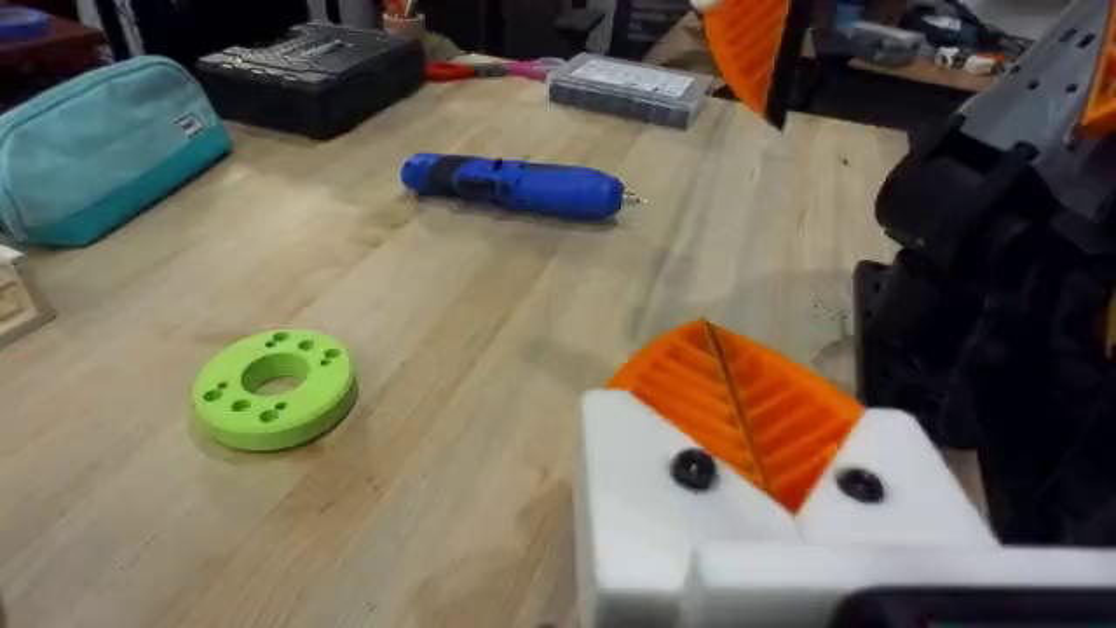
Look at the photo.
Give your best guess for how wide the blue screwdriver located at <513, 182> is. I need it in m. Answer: About 0.045 m.
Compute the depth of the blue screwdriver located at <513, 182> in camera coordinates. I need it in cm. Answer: About 56.8 cm.
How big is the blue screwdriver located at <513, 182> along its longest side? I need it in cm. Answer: About 21.0 cm.
